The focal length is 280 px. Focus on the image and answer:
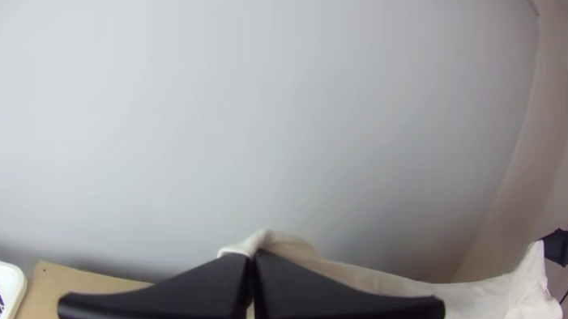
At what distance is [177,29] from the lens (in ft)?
1.455

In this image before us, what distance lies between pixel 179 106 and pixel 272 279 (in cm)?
48.1

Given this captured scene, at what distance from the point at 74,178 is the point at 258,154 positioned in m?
0.395

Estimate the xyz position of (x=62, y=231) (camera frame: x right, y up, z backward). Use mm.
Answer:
(-504, -157, -477)

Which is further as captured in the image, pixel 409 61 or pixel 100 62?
pixel 409 61

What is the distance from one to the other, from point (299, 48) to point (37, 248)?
2.525 feet

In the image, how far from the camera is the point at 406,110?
2.073ft

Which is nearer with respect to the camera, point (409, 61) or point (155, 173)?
point (155, 173)

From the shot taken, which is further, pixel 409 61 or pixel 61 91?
pixel 409 61

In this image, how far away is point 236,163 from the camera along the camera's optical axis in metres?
0.553

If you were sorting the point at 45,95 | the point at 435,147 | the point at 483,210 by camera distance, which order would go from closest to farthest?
the point at 45,95 → the point at 435,147 → the point at 483,210

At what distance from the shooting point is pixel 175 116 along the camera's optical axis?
49.1cm

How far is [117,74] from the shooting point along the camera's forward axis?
0.435m

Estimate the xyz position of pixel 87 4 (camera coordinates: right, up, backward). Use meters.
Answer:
(-0.358, 0.311, -0.373)

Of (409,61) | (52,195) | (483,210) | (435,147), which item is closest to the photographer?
(52,195)

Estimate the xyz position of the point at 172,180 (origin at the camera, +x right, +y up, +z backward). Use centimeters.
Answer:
(-22.1, -3.9, -52.6)

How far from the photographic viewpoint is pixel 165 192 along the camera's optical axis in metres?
0.529

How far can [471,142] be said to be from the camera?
75.2 cm

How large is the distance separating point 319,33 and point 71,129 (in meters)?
0.529

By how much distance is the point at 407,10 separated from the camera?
54.9cm

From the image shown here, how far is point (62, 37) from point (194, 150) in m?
0.365

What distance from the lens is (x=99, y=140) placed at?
18.06 inches

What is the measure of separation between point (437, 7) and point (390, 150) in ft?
1.330
